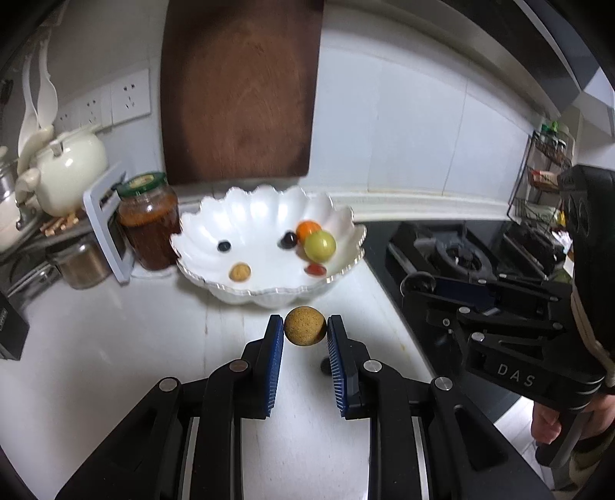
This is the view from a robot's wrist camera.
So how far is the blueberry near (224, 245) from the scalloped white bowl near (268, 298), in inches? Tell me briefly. About 7 inches apart.
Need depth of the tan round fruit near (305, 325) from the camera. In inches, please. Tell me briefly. I'd estimate 5 inches.
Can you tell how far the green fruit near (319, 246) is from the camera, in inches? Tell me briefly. 13 inches, roughly.
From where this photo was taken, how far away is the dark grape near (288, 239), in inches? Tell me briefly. The dark grape near (288, 239) sits about 15 inches away.
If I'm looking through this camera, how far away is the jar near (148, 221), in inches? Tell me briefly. Estimated at 11 inches.
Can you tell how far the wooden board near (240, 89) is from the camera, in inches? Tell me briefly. The depth is 12 inches.
